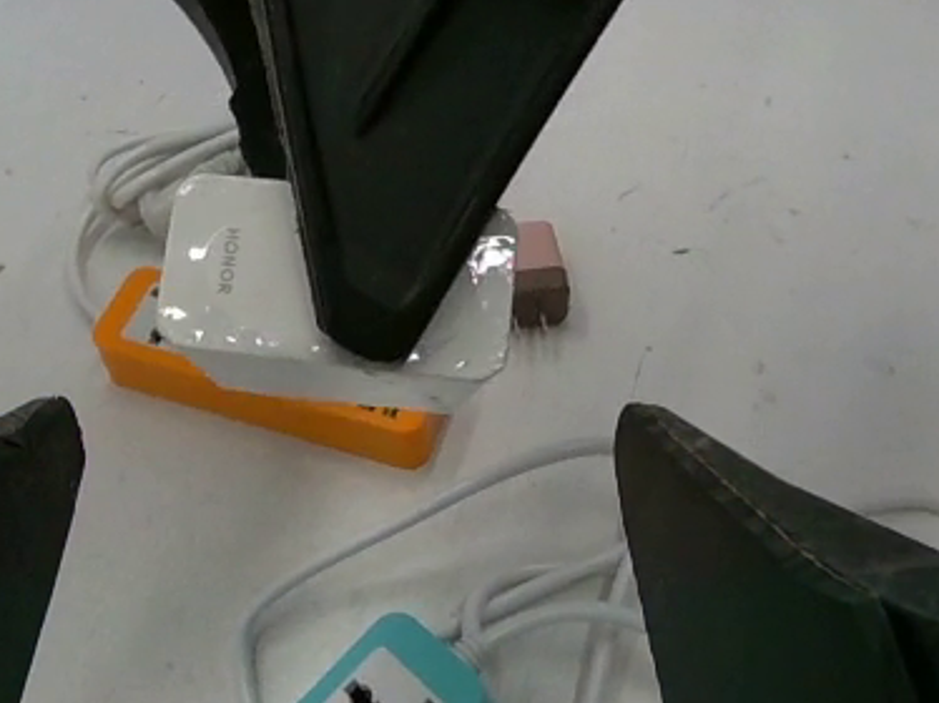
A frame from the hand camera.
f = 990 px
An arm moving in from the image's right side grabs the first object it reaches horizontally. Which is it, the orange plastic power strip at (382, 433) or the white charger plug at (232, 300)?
The orange plastic power strip.
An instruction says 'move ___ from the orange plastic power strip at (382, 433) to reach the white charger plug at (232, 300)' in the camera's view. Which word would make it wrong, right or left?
Right.
